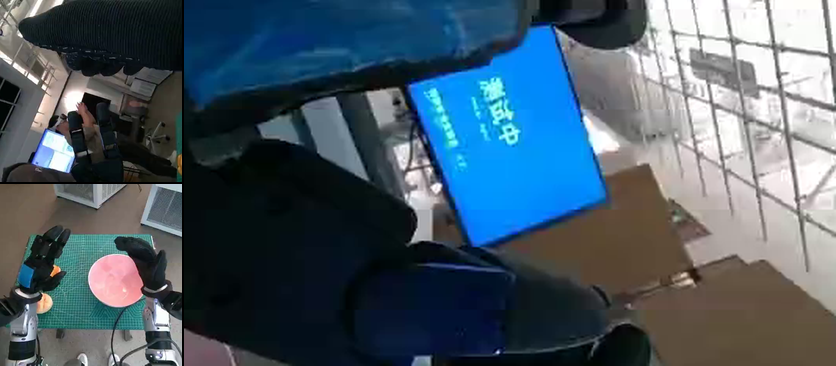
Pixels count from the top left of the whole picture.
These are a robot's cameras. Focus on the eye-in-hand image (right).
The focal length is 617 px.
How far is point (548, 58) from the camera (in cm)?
131.3
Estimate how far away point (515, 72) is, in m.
1.298
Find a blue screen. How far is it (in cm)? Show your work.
Location: (507, 144)
Opposite edges: (435, 166), (582, 110)
Size in the image = √((582 − 435)² + (166 − 110)²) = 157 px
Actual size ≈ 34.5 cm
Distance from the camera = focal length × actual size ÷ size in the image = 617 × 34.5 ÷ 157 = 135.6 cm
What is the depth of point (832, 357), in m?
2.919
